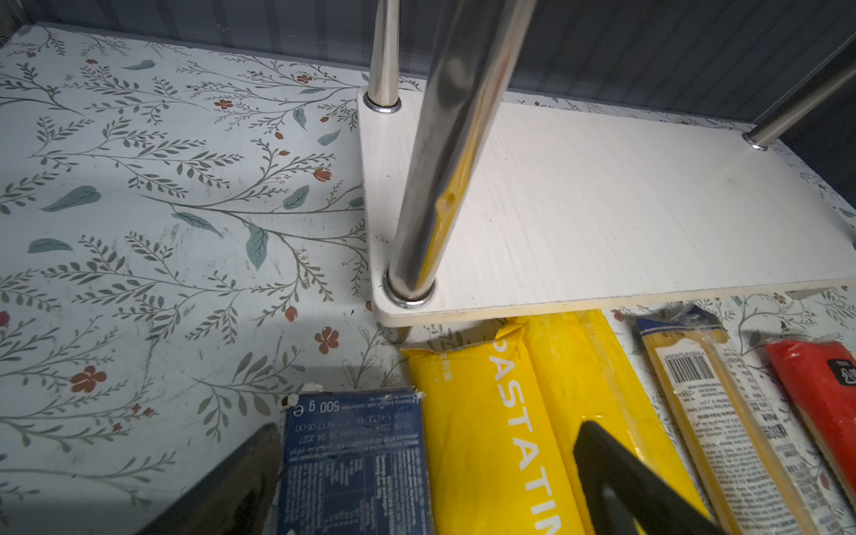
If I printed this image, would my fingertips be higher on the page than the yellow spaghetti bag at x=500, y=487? Yep.
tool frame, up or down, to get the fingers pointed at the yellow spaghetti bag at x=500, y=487 Down.
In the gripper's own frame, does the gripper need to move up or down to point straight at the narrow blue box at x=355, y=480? Down.
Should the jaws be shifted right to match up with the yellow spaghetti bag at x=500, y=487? Yep.
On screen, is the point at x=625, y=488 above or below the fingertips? Below.
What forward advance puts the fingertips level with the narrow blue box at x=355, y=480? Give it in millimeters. 22 millimeters.
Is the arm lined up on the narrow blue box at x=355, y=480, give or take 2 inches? Nope.
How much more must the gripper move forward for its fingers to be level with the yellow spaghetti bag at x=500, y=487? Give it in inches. 1.2 inches.
